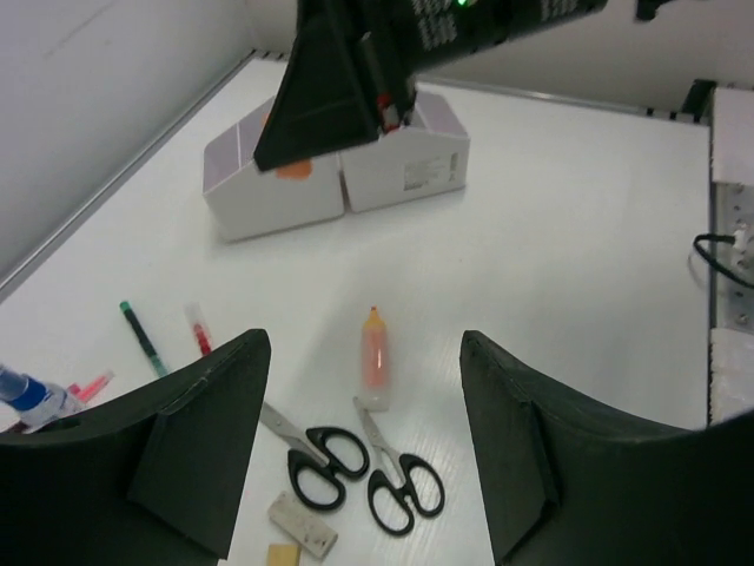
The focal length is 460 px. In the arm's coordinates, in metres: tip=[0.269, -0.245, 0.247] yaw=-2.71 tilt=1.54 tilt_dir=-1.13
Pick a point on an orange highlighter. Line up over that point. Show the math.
Orange highlighter: at (375, 360)
Going straight down, the gripper lands at: (404, 510)
Error right in the image ≈ -0.023 m
Error up in the image ≈ 0.126 m
Image right, in the arm's axes = (cos(yaw), sin(yaw)) = (cos(-2.71), sin(-2.71)) = (-0.908, -0.418)
Image up, in the arm's axes = (-sin(yaw), cos(yaw)) = (0.418, -0.908)
Move = error right * image right + error up * image up = -0.023 * (-0.908, -0.418) + 0.126 * (0.418, -0.908) = (0.074, -0.105) m
Goal = tip + move = (0.269, -0.245) + (0.074, -0.105) = (0.343, -0.350) m
Length of the move = sqrt(0.074^2 + (-0.105)^2) = 0.128 m
Already lined up (within 0.02 m)? 0.128 >= 0.02, so no
